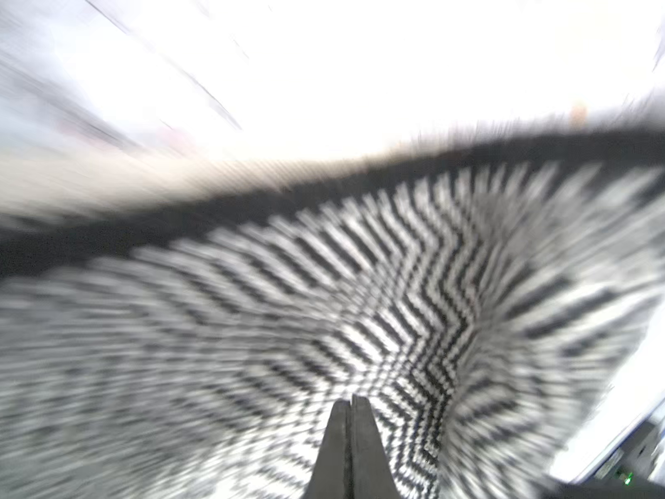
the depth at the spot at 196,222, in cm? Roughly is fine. 11 centimetres
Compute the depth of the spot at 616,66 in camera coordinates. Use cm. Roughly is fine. 19 centimetres
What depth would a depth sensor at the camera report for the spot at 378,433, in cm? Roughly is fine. 7 centimetres
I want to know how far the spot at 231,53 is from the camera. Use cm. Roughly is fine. 10 centimetres
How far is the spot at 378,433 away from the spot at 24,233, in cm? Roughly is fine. 12 centimetres
